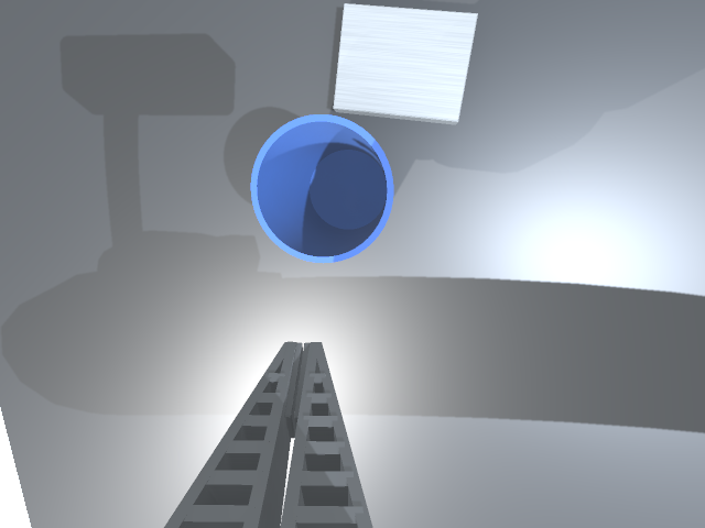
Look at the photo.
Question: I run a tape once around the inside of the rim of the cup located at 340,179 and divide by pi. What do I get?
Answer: 0.05 m

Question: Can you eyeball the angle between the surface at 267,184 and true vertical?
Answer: 1 degree

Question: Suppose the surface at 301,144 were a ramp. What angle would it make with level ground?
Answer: 88 degrees

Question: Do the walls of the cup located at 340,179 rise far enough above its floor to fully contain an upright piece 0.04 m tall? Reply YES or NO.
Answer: YES

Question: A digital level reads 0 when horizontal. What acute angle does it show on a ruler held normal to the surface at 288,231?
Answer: 1 degree

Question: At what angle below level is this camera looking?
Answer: 76 degrees

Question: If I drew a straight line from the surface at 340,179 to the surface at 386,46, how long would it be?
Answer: 0.07 m

